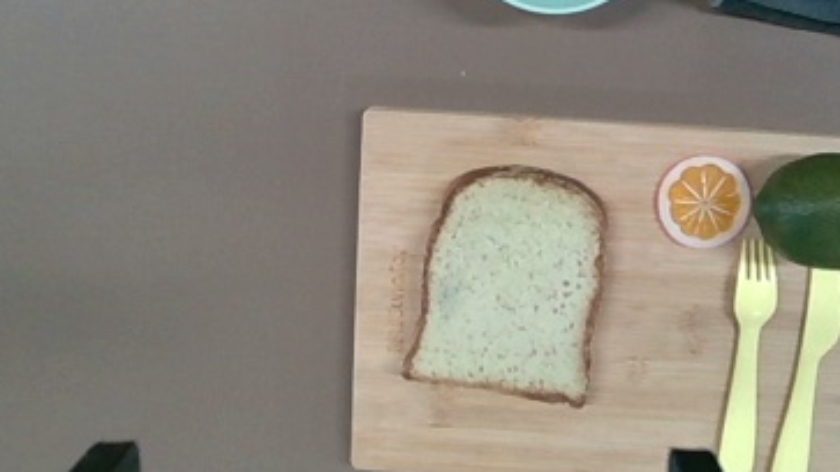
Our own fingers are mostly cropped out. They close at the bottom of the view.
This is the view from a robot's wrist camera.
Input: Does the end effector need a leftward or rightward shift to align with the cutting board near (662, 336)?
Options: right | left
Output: right
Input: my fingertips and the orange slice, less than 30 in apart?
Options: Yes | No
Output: Yes
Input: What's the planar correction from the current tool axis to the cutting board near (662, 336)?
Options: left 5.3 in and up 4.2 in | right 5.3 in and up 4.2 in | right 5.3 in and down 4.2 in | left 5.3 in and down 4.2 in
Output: right 5.3 in and down 4.2 in
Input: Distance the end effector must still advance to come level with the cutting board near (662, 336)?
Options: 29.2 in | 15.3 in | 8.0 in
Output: 15.3 in
